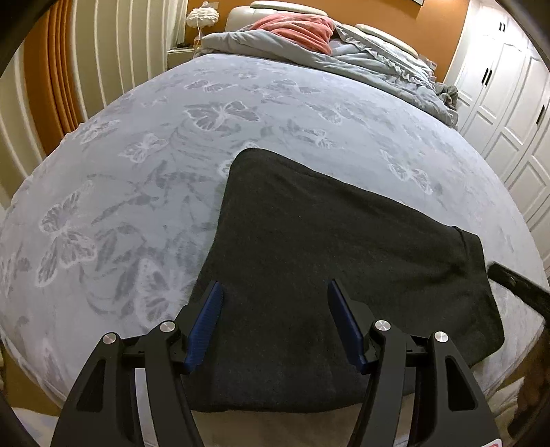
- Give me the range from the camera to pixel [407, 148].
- Roughly 395 mm
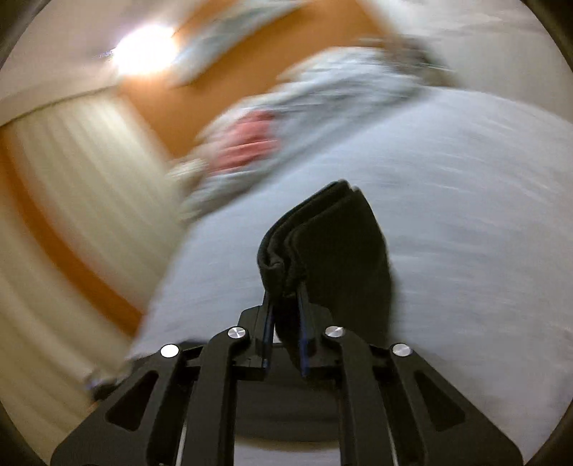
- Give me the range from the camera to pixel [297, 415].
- Roughly 219 mm
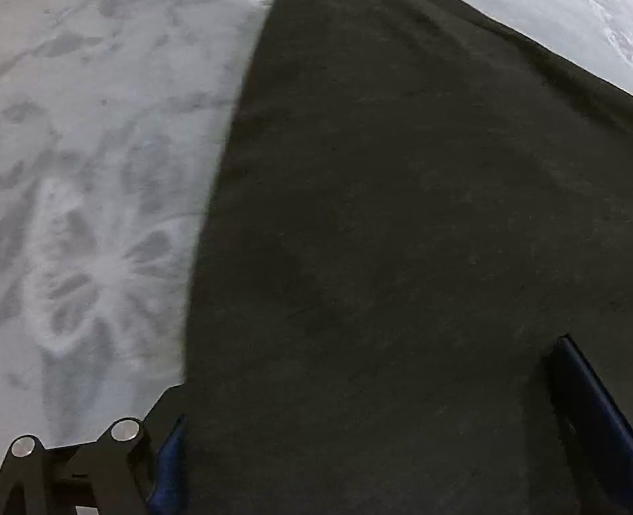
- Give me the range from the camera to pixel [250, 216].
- Roughly 113 mm
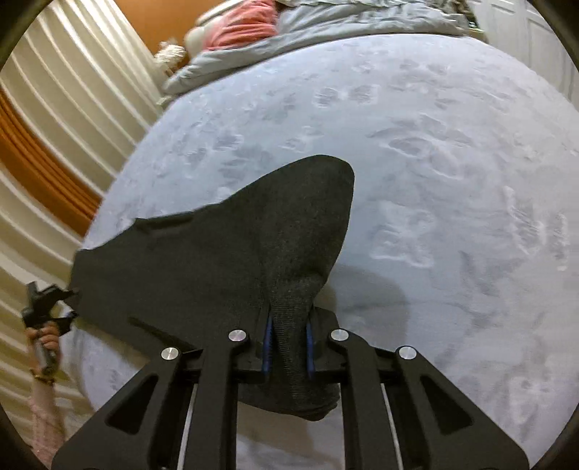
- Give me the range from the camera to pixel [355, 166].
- Roughly 247 mm
